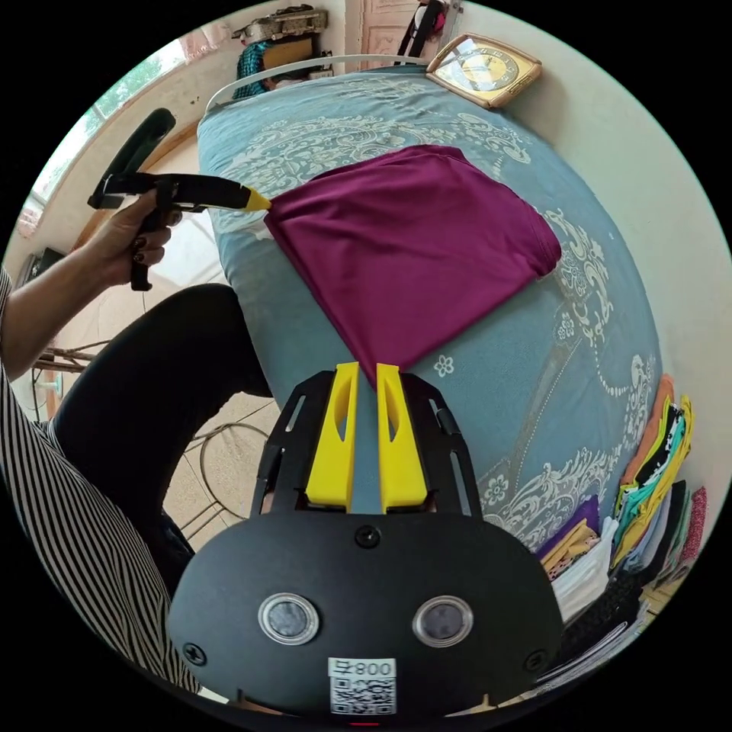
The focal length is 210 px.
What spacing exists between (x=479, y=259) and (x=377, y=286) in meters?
0.168

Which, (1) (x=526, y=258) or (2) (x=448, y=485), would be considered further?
(1) (x=526, y=258)

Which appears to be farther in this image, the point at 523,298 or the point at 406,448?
the point at 523,298

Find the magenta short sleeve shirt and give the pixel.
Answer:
(412, 236)

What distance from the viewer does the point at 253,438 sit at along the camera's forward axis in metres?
0.876

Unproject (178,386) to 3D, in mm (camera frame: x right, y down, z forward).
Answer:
(-225, 18, 192)

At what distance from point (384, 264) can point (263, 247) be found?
0.167m

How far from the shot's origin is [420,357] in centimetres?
24.2

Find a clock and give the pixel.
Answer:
(484,69)

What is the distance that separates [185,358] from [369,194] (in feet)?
1.080

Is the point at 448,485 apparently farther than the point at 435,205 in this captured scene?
No

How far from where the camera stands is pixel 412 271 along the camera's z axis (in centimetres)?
25.3

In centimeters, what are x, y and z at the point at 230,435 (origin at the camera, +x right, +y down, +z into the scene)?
(-66.5, 30.4, 87.1)

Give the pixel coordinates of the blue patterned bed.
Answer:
(488, 380)

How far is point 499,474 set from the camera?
23.5cm

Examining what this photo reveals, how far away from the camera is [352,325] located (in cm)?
23.4

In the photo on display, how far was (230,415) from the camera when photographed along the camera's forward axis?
0.878 meters

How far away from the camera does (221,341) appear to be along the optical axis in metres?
0.229

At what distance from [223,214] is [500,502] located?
2.020 ft

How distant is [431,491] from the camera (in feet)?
0.201
